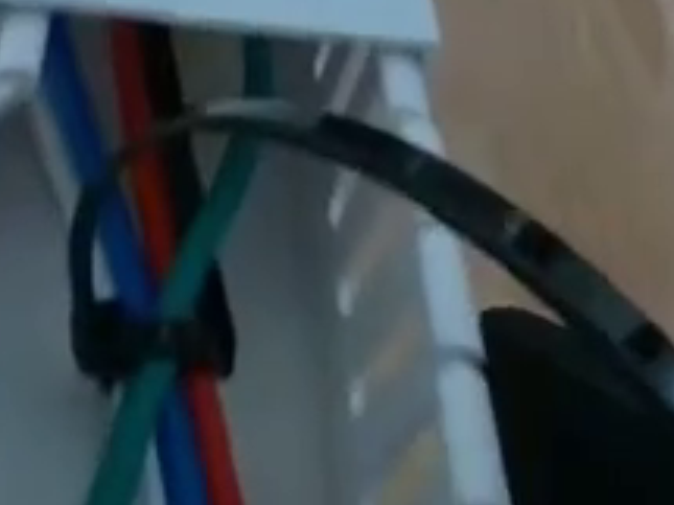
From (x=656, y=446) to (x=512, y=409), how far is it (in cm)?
2.2

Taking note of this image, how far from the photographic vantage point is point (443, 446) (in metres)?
0.096

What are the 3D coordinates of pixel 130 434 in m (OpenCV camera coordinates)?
(-0.023, 0.020, 0.111)

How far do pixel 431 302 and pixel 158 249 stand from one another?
35 mm

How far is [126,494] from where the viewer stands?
0.109 metres

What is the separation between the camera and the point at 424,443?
0.100 metres

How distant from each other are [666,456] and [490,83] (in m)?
0.107

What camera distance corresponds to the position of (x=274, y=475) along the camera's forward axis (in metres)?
0.124

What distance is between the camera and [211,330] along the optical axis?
0.388ft

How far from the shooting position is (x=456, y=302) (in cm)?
10.2

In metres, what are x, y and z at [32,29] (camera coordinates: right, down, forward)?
(-0.033, -0.025, 0.108)

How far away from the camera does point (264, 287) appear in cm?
13.7

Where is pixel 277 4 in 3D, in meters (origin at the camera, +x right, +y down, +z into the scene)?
(-0.007, -0.028, 0.115)

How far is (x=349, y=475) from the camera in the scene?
119 mm

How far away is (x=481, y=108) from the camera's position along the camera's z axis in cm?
17.9
